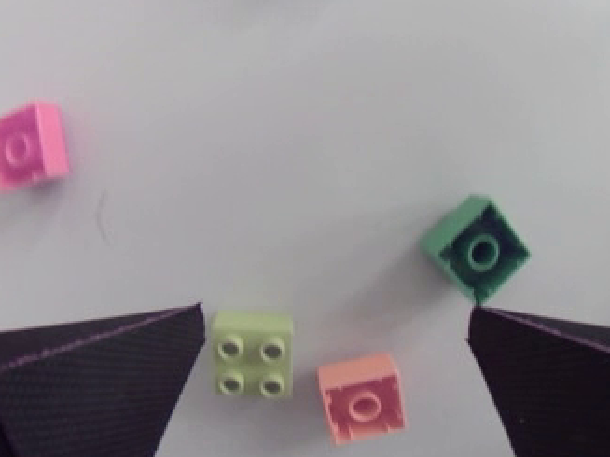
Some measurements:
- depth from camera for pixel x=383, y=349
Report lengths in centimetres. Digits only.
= 17.8
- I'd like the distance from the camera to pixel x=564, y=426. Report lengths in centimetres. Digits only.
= 6.2
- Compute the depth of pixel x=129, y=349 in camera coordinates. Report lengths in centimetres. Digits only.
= 7.7
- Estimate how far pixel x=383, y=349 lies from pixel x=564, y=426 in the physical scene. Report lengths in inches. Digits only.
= 4.6
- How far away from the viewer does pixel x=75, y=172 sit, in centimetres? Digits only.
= 16.4
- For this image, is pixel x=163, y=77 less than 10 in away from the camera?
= Yep
